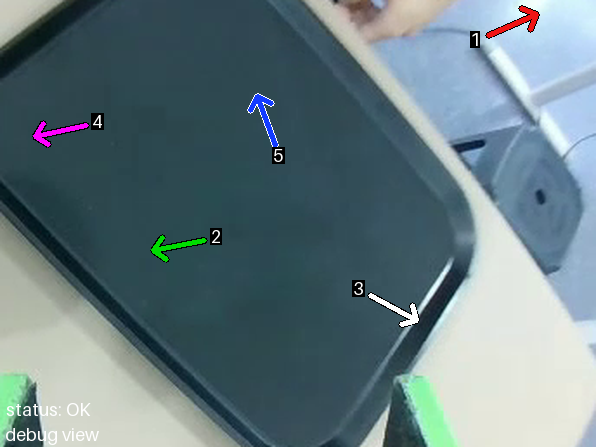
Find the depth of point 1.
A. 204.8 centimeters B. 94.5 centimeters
A
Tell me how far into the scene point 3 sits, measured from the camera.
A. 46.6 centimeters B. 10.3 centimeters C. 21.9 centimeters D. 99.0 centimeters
A
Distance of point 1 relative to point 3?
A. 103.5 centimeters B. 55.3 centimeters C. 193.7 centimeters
C
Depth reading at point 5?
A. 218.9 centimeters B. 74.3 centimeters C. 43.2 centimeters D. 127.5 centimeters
C
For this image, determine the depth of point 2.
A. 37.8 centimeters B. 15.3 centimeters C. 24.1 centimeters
A
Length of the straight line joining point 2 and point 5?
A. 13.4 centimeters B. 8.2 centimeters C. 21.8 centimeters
A
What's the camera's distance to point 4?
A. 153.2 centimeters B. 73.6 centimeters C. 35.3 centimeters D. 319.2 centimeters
C
